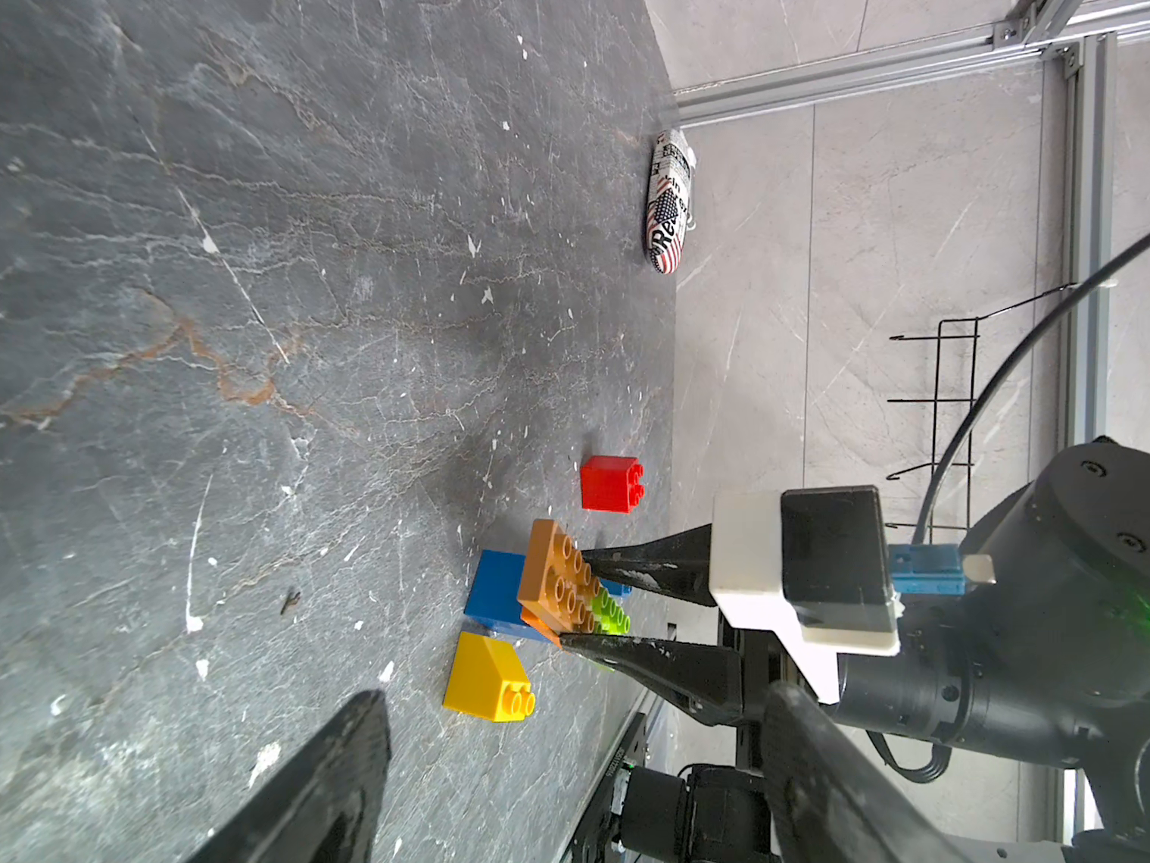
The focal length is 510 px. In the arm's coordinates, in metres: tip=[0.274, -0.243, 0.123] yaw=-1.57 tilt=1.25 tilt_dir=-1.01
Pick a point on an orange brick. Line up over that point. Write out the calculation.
Orange brick: at (559, 585)
Where the gripper would land: (199, 649)
Error right in the picture ≈ 0.113 m
Error up in the picture ≈ -0.003 m
Picture right, in the arm's axes = (cos(yaw), sin(yaw)) = (cos(-1.57), sin(-1.57)) = (0.001, -1.000)
Picture up, in the arm's axes = (-sin(yaw), cos(yaw)) = (1.000, 0.001)
Move = error right × picture right + error up × picture up = 0.113 × (0.001, -1.000) + (-0.003) × (1.000, 0.001) = (-0.003, -0.113) m
Target = tip + move = (0.274, -0.243) + (-0.003, -0.113) = (0.271, -0.356) m
Distance to move = √((-0.003)² + (-0.113)²) = 0.113 m
Lined up before moving (within 0.02 m)? 0.113 ≥ 0.02, so no
